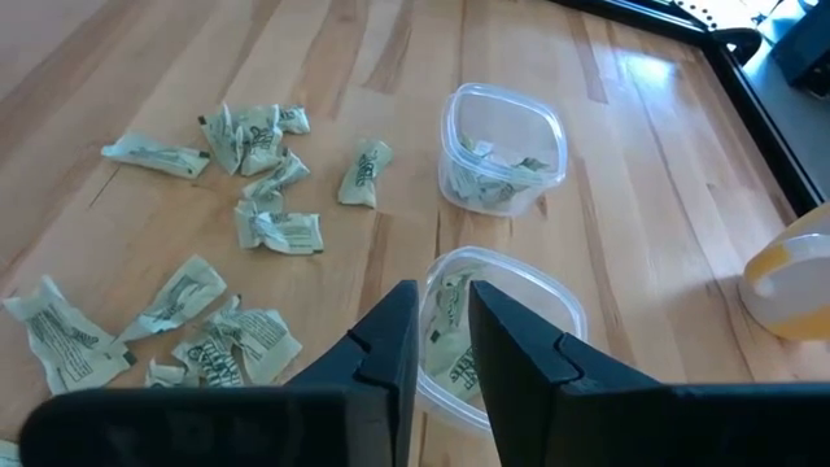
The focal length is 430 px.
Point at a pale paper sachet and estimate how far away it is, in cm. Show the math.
Position in the image: (136, 149)
Opposite edges: (113, 144), (204, 166)
Apparent span = √((204 − 113)² + (166 − 144)²) = 94 px
Actual span ≈ 6.0 cm
Distance from the camera = focal length × actual span / apparent span = 430 × 6.0 / 94 = 27.4 cm
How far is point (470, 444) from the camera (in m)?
0.220
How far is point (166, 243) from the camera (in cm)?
24.3
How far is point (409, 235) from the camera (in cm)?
28.7
